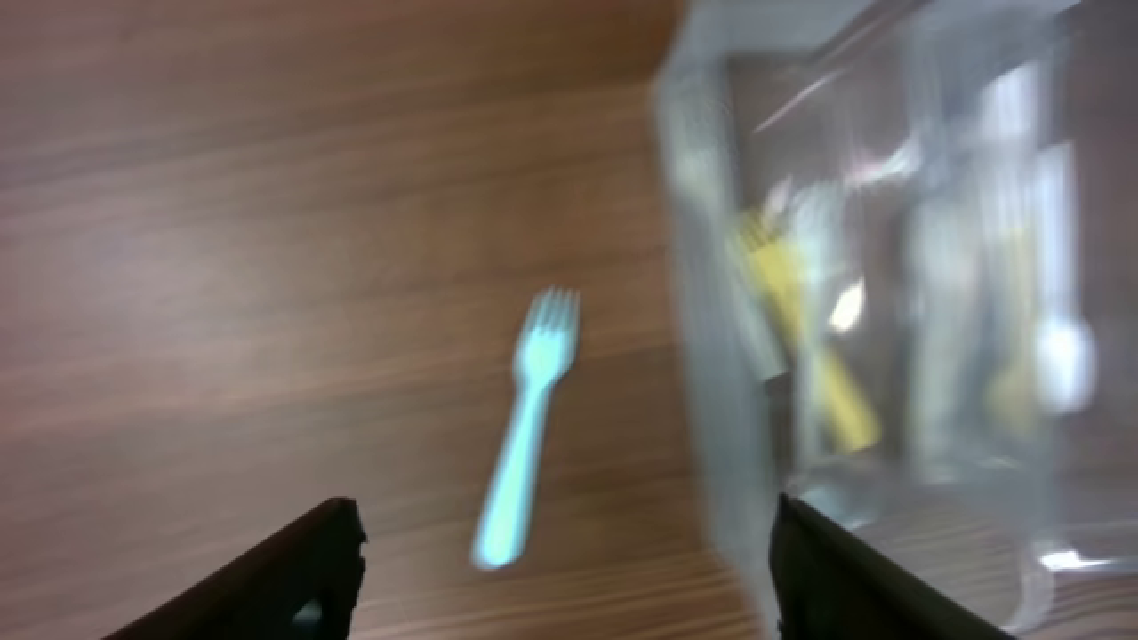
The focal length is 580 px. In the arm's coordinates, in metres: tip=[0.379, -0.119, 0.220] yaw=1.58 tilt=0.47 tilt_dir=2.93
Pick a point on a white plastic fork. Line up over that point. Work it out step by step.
White plastic fork: pixel (546, 340)
Spot straight below the gripper: (520, 381)
Offset right in the picture: about 0.013 m
Offset up in the picture: about 0.024 m
Picture right, in the arm's axes = (cos(yaw), sin(yaw)) = (cos(1.58), sin(1.58)) = (-0.009, 1.000)
Picture up, in the arm's axes = (-sin(yaw), cos(yaw)) = (-1.000, -0.009)
Move = offset right * picture right + offset up * picture up = 0.013 * (-0.009, 1.000) + 0.024 * (-1.000, -0.009) = (-0.024, 0.013) m
Goal = tip + move = (0.379, -0.119) + (-0.024, 0.013) = (0.355, -0.106) m
Distance to move = sqrt((-0.024)^2 + 0.013^2) = 0.027 m
Already lined up (within 0.02 m)? 0.027 >= 0.02, so no
